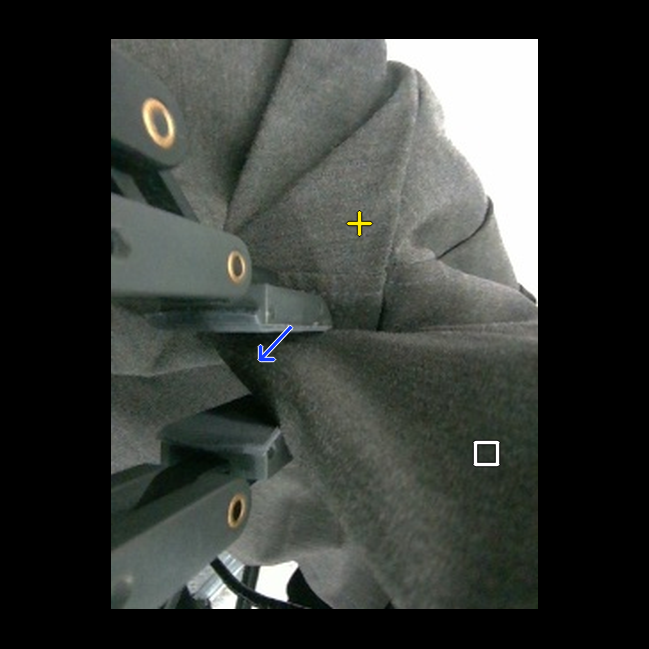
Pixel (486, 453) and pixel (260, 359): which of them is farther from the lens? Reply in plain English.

Pixel (260, 359), it's more distant.

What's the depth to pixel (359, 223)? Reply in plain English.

It's 4.8 in away.

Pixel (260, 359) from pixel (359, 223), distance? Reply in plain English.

It comes to 2.1 in.

